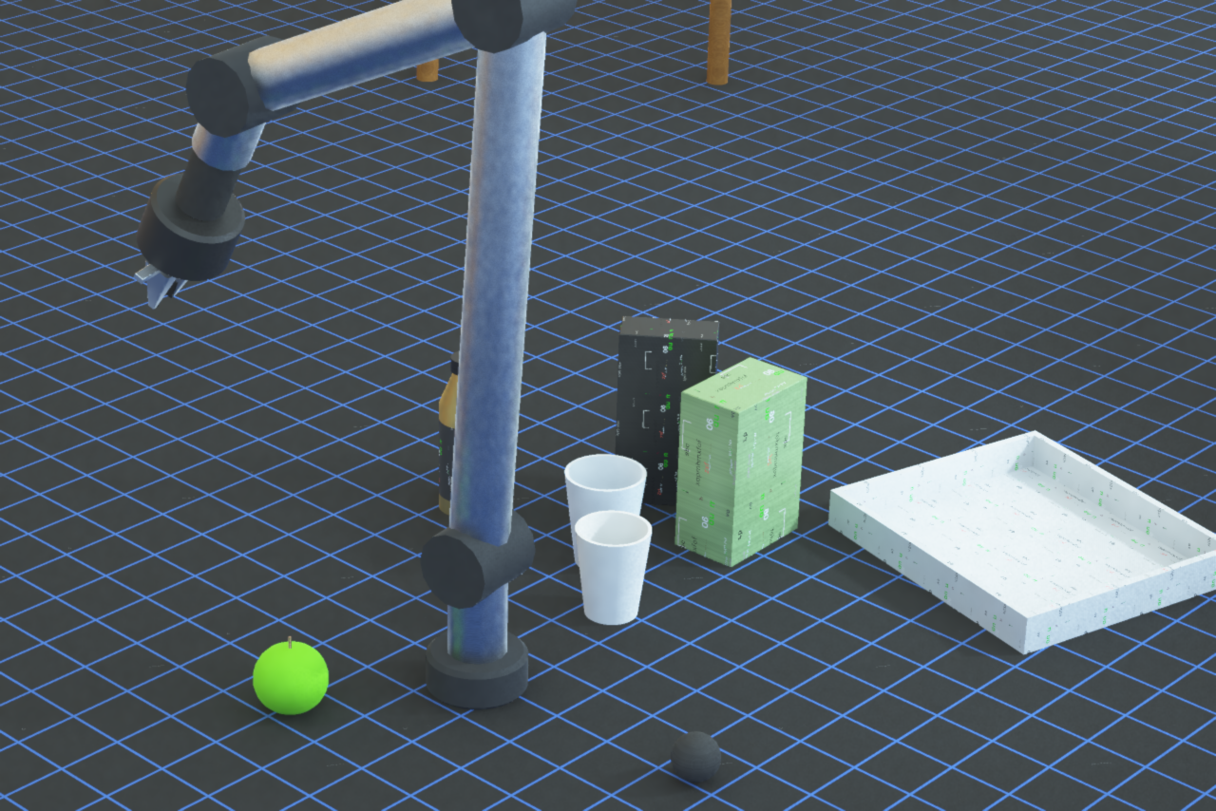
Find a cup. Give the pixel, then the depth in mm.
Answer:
(612, 564), 2459 mm

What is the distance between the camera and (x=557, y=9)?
2118 mm

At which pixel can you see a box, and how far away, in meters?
(656,393), 2.649 meters

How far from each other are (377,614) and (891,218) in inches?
43.11

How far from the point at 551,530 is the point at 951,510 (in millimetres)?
377

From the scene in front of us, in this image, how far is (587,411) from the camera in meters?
2.877

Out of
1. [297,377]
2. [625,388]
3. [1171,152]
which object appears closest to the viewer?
[625,388]

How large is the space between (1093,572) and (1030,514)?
0.118m

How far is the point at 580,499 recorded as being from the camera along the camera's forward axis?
2.541 meters

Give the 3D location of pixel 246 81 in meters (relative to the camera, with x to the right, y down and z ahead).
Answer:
(-0.281, -0.252, 2.240)

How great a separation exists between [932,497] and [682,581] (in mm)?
294

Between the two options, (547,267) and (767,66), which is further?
(767,66)

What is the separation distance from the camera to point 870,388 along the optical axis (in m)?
2.944

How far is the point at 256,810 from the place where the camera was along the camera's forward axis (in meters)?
2.220

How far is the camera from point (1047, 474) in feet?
9.086

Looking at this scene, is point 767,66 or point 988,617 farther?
point 767,66

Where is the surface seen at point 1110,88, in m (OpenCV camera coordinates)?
(0.663, -0.418, 3.810)

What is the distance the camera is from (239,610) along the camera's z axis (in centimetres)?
249.9

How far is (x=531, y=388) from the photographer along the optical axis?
2921 millimetres
